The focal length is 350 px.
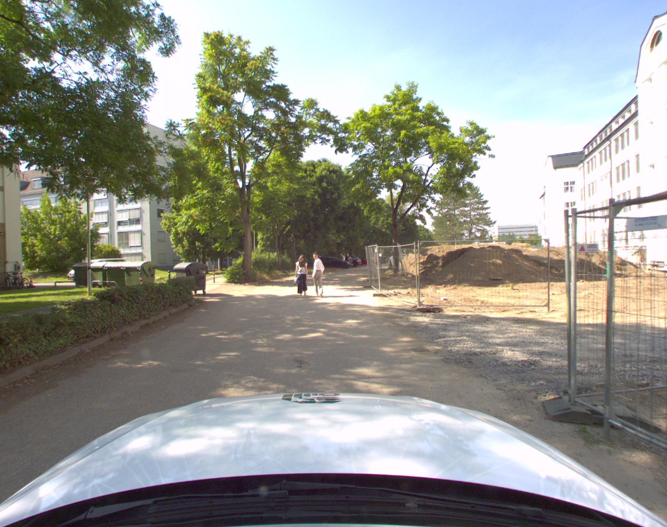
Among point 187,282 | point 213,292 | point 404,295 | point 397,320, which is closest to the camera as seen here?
point 397,320

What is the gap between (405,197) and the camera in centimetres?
2554

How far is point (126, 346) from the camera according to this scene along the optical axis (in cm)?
596

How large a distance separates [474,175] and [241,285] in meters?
13.4

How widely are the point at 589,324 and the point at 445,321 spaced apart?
3.04 meters

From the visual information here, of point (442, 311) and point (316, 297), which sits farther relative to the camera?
point (316, 297)

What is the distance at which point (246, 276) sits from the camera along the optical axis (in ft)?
67.7

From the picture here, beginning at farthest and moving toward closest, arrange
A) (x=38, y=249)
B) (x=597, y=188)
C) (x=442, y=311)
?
(x=597, y=188) > (x=38, y=249) > (x=442, y=311)

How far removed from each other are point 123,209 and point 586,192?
77.0m

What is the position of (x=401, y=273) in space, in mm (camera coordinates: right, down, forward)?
(4011, 594, 21466)

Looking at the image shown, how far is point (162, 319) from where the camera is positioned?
8.67m

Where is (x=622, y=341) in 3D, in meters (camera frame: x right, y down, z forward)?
(5.04, 1.35, 6.64)

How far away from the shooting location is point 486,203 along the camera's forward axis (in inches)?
3041

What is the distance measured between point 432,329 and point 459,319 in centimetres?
169

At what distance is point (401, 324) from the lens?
8.48 meters

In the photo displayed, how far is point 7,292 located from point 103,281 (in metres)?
4.25

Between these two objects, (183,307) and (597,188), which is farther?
(597,188)

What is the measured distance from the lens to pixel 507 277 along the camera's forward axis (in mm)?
18658

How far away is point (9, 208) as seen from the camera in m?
19.5

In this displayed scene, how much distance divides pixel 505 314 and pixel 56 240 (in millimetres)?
42322

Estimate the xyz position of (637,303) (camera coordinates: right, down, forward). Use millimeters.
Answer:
(8658, 1119, 10867)

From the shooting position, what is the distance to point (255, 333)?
287 inches

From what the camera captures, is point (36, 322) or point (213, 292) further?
point (213, 292)
